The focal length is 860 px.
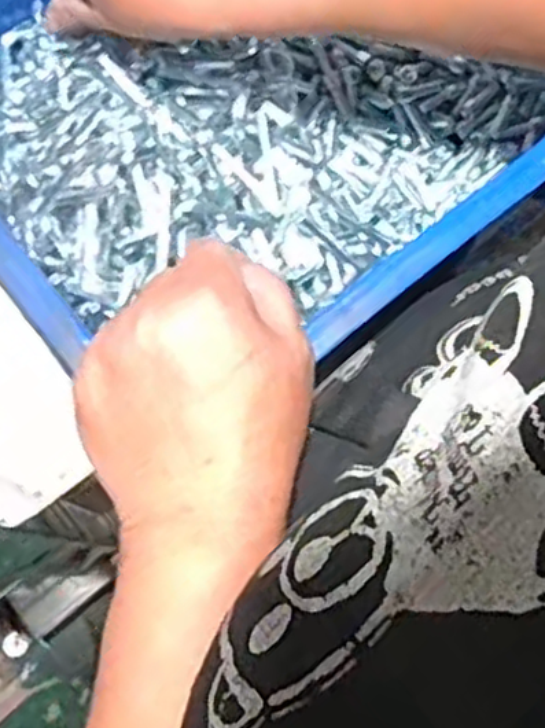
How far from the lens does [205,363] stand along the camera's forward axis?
311 millimetres

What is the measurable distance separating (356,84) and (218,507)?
0.281 m

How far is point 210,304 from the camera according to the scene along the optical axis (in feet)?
1.021

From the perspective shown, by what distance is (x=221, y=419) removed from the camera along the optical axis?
31.3 cm

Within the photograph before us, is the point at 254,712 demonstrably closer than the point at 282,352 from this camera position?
Yes

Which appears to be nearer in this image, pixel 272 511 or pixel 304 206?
pixel 272 511

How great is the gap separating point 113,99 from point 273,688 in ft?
1.054

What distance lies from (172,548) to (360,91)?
29.3cm

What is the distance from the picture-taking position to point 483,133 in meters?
0.487

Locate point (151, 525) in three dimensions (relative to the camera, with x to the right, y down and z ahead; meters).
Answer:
(-0.044, 0.058, 0.323)

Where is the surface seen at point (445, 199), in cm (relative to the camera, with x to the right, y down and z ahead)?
(9.9, -9.5, 48.5)

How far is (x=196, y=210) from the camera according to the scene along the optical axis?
0.430 metres

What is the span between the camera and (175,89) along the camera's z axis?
0.461 m

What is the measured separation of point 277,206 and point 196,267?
140 millimetres

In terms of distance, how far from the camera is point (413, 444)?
0.248 meters

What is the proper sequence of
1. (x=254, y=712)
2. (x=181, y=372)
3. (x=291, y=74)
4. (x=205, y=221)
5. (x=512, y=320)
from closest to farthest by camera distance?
(x=254, y=712) → (x=512, y=320) → (x=181, y=372) → (x=205, y=221) → (x=291, y=74)

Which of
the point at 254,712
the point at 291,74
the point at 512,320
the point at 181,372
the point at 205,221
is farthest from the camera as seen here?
the point at 291,74

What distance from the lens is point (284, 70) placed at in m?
0.477

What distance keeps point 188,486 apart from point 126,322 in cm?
6.4

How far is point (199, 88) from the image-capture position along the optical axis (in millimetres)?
461

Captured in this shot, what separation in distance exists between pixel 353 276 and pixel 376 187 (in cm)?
5.6

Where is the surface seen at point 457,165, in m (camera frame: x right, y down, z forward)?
(0.108, -0.116, 0.491)

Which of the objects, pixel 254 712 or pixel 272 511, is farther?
pixel 272 511
